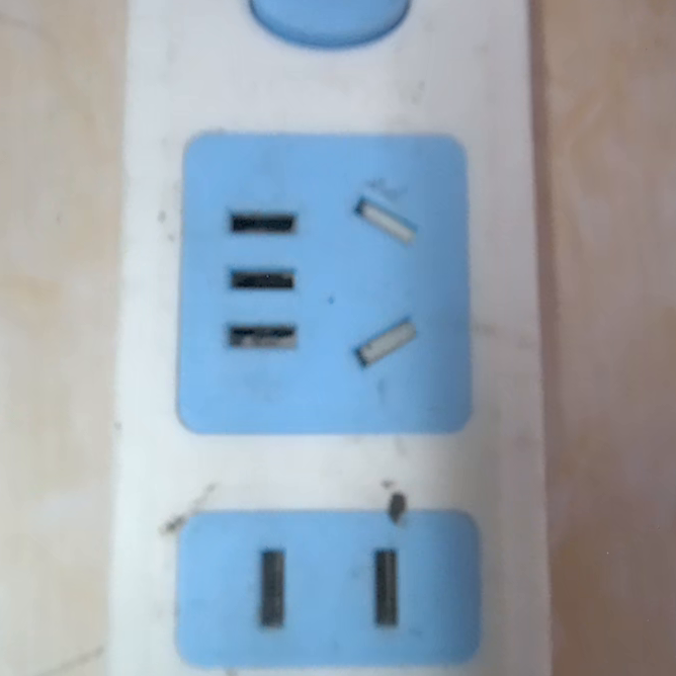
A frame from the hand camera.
**Question:** Suppose the picture is drawn on a screen starting at its bottom row. Which shows up first, the blue sockets or the white power strip?
**Answer:** the white power strip

**Question:** To crop the blue sockets out of the photo while keeping the white power strip, which edge should you trim from: bottom or top?
**Answer:** top

